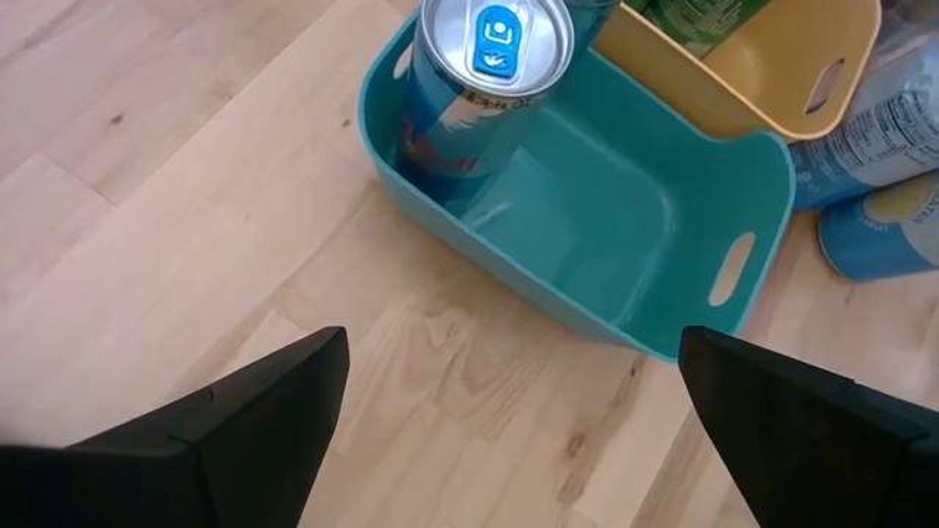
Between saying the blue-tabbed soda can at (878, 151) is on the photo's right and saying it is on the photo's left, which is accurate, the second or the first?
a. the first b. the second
a. the first
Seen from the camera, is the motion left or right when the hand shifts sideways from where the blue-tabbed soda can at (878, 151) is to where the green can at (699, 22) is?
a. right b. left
b. left
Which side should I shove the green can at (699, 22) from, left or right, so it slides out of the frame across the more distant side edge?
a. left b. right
b. right
